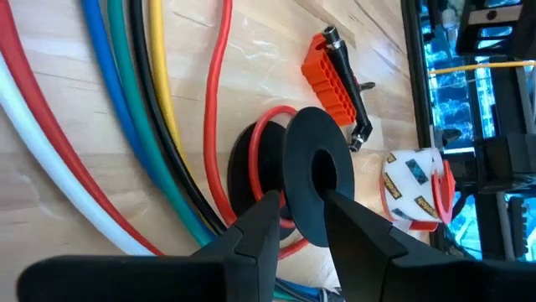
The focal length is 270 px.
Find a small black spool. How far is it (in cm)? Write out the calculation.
Position in the image: (316, 158)
Edges: (309, 108), (327, 245)
Apparent size = √((327 − 309)² + (245 − 108)²) = 138 px
Physical size ≈ 6.2 cm
Depth = focal length × physical size ÷ apparent size = 270 × 6.2 ÷ 138 = 12.1 cm
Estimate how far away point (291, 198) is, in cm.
10.5
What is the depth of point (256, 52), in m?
0.15
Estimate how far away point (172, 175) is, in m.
0.10
